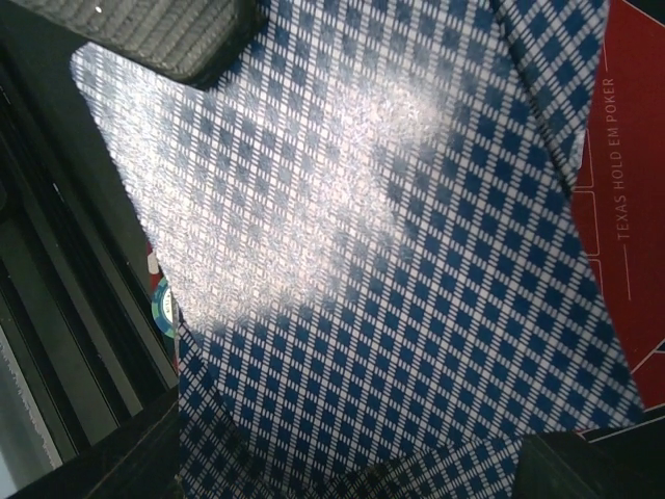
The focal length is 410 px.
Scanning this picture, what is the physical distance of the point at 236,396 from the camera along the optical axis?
0.229 ft

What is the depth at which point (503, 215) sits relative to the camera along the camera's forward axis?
6.1cm

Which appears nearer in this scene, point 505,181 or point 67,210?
point 505,181

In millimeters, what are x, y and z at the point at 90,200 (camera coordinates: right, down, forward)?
(-158, -34, 269)

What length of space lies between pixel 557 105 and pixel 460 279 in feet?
0.095

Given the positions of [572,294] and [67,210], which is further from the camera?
[67,210]

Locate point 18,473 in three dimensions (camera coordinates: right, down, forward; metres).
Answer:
(-0.182, 0.130, 0.236)

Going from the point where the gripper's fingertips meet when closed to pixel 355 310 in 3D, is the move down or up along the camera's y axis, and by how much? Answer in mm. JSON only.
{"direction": "up", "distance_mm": 24}

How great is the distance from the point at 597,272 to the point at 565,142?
0.184m

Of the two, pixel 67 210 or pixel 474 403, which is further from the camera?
pixel 67 210

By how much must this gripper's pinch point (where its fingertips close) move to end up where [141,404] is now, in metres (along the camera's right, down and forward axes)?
(-0.111, 0.056, 0.138)

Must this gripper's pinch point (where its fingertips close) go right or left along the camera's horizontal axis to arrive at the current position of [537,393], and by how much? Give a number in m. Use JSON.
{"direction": "right", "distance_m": 0.030}

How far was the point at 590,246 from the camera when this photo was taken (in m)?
0.211

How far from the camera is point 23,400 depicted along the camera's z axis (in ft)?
0.801

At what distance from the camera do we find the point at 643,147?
217 millimetres

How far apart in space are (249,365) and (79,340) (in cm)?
23.2

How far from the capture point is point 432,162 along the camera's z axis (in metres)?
0.061

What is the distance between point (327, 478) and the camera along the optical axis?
73 millimetres

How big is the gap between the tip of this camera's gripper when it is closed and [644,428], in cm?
18.4

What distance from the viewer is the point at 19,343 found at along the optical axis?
0.830ft

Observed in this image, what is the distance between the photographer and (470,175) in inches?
2.38

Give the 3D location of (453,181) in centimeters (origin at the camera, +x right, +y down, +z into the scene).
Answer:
(1.9, -1.0, 6.1)

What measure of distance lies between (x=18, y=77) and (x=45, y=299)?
0.571ft

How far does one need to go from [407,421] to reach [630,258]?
0.201 metres
